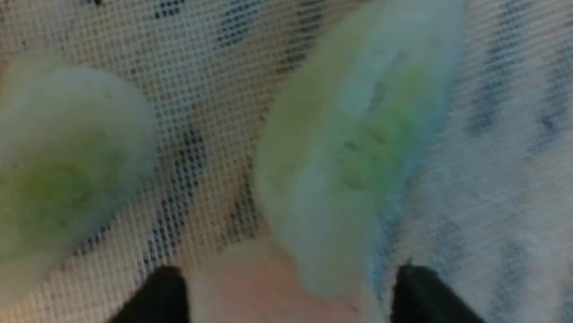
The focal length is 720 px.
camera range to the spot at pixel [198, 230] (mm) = 132
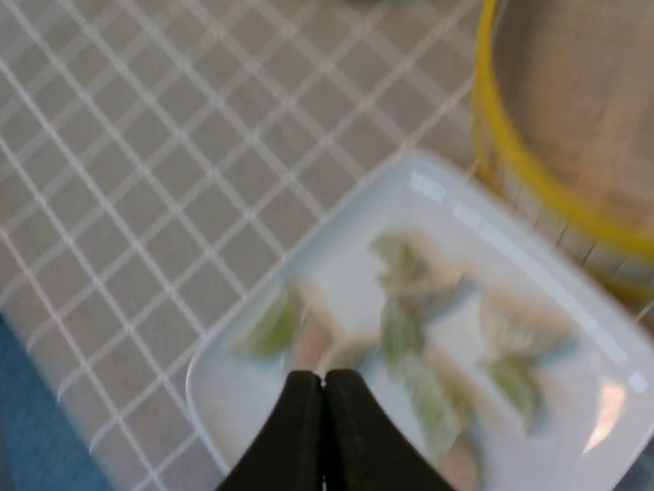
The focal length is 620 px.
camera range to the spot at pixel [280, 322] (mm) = 417
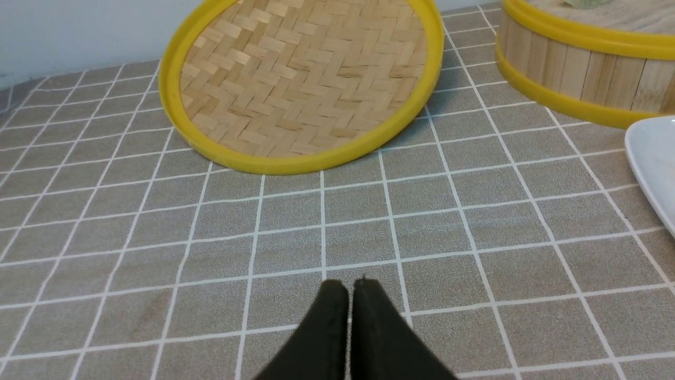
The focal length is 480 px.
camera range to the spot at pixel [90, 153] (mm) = 441
